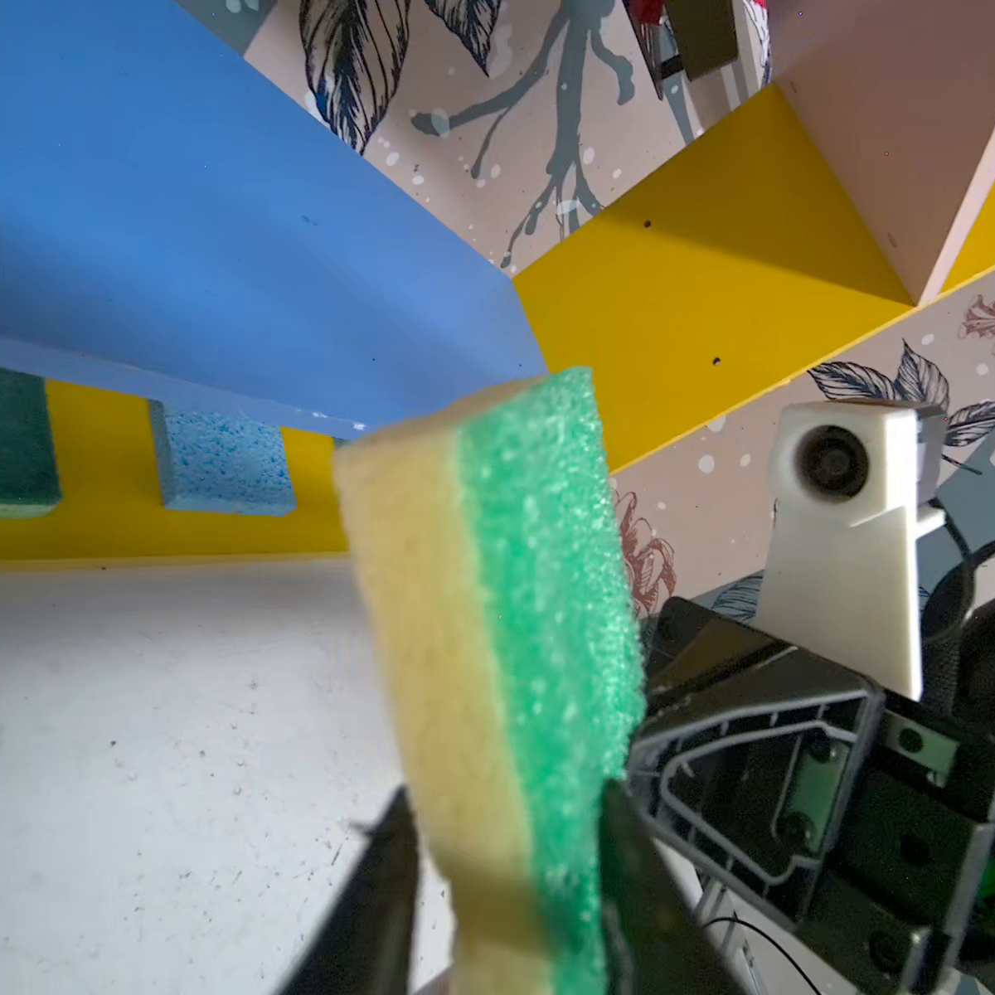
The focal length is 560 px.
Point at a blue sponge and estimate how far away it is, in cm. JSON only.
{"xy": [220, 453], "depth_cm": 31.7}
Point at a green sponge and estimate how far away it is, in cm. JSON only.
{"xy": [473, 495], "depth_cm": 6.5}
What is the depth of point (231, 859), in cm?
25.8
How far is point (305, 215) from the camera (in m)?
0.268
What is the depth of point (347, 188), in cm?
32.1
